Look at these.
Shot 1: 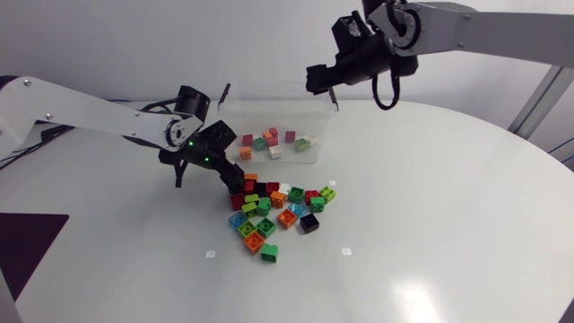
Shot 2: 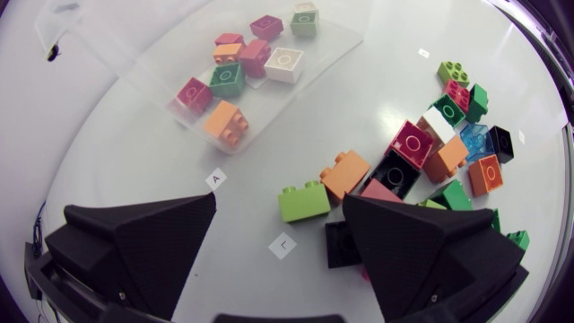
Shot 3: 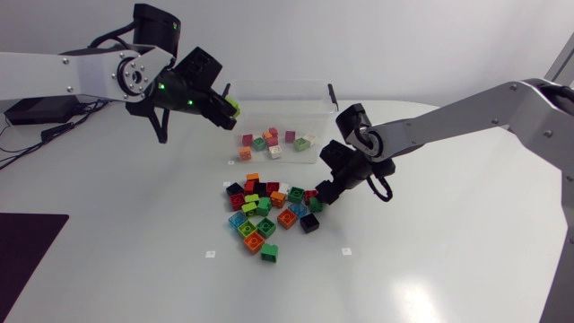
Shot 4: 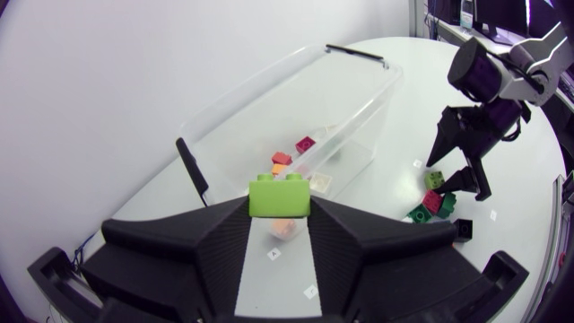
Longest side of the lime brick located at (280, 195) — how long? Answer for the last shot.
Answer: around 0.032 m
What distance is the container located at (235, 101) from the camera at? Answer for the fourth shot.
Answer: Roughly 0.296 m.
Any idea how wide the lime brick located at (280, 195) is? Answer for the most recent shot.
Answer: The lime brick located at (280, 195): about 0.020 m.
